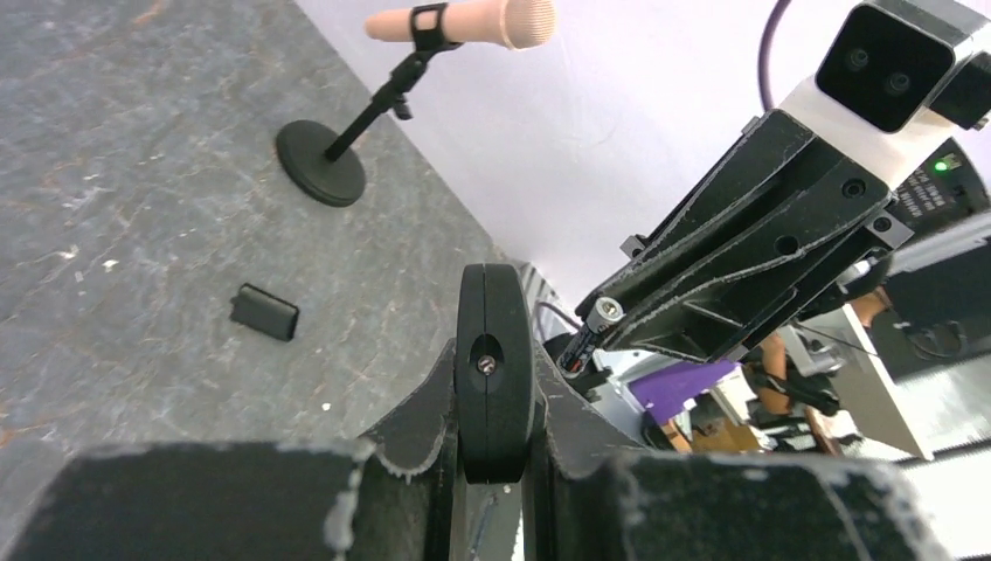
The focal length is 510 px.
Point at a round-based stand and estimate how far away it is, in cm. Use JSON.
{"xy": [328, 180], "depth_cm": 58.5}
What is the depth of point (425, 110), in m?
0.811
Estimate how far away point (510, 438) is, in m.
0.083
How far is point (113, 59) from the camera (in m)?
0.454
